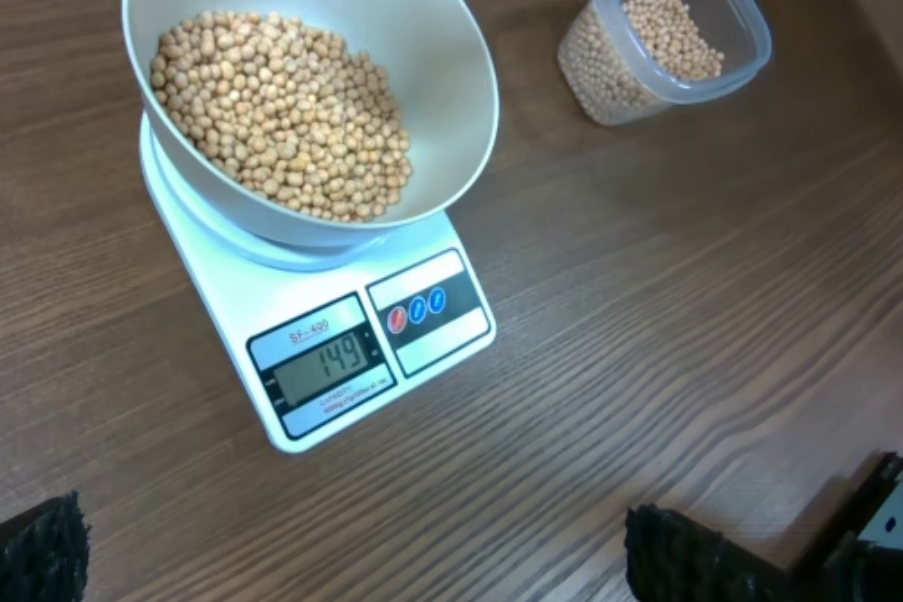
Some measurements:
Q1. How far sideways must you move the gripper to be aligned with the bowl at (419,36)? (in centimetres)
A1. Something like 2.5 cm right.

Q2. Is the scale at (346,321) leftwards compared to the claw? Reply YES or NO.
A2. YES.

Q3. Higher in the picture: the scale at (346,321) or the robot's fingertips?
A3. In the picture, the scale at (346,321) appears higher than the robot's fingertips.

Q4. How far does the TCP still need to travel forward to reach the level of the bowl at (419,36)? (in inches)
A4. Around 10.6 in forward.

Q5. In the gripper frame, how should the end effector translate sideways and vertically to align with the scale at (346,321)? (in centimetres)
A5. Shift 1.2 cm left and 6.1 cm down.

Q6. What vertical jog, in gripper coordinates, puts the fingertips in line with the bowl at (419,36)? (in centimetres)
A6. Go 7.4 cm up.

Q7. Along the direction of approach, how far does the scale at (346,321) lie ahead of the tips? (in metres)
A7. 0.207 m more.

